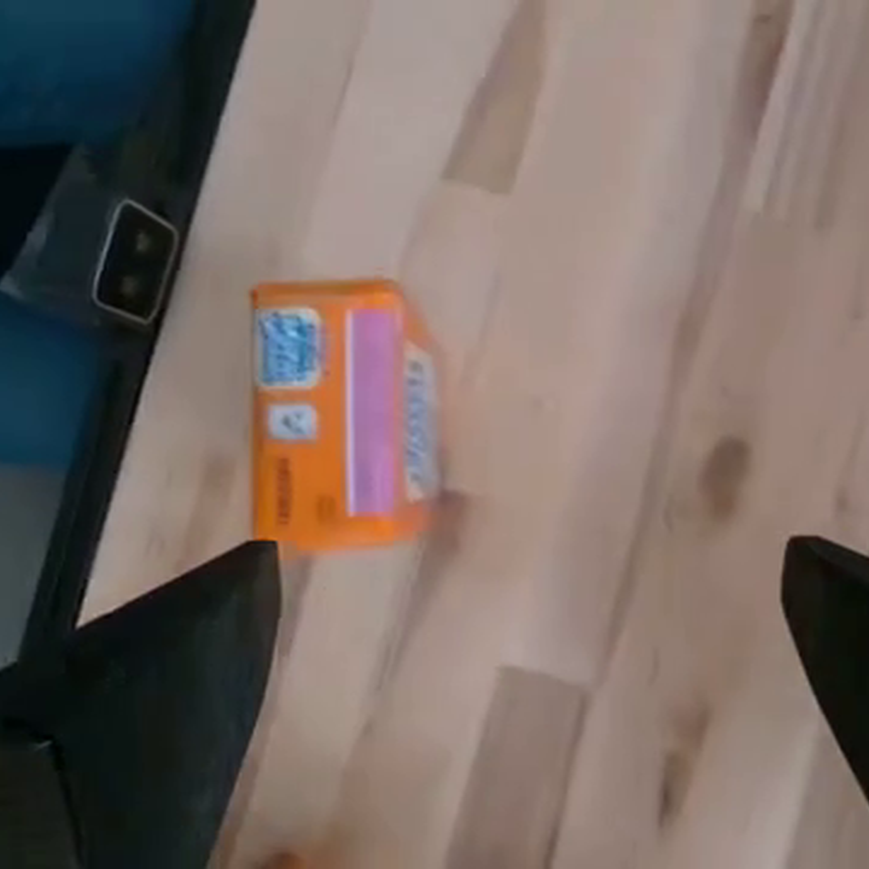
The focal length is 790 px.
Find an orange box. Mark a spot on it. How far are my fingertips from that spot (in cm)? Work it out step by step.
Where the fingertips would meet: pixel (543, 568), depth ≈ 10.9 cm
Orange box: pixel (343, 416), depth ≈ 20.7 cm
Ahead = object depth − fingertip depth = 20.7 − 10.9 = 9.8 cm
Right of the fingertips ≈ -4.3 cm
Down from the fingertips ≈ -2.3 cm
Straight-line distance = √(ahead² + right² + down²) = √(9.8² + (-4.3)² + (-2.3)²) = 10.9 cm
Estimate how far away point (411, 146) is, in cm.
33.9
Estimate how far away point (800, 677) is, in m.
0.320
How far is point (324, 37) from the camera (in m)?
0.344
